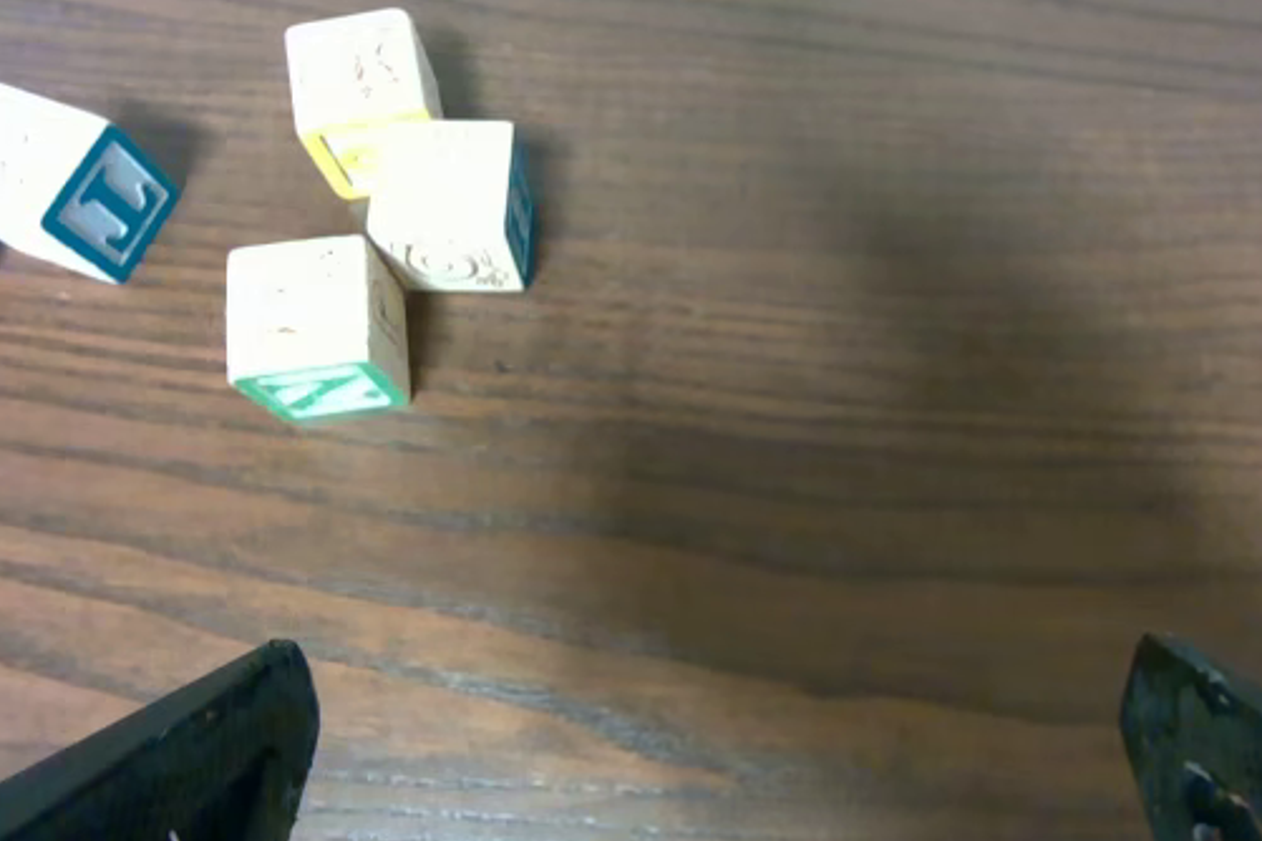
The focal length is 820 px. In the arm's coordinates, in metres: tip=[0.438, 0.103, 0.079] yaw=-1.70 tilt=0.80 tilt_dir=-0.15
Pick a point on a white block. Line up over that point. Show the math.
White block: at (449, 202)
Going straight down, the gripper lands at: (692, 720)
Error right in the picture ≈ -0.055 m
Error up in the picture ≈ 0.106 m
Picture right, in the arm's axes = (cos(yaw), sin(yaw)) = (cos(-1.70), sin(-1.70)) = (-0.129, -0.992)
Picture up, in the arm's axes = (-sin(yaw), cos(yaw)) = (0.992, -0.129)
Move = error right * picture right + error up * picture up = -0.055 * (-0.129, -0.992) + 0.106 * (0.992, -0.129) = (0.112, 0.041) m
Target = tip + move = (0.438, 0.103) + (0.112, 0.041) = (0.550, 0.144) m
Length of the move = sqrt(0.112^2 + 0.041^2) = 0.119 m
Lined up before moving (within 0.02 m)? 0.119 >= 0.02, so no
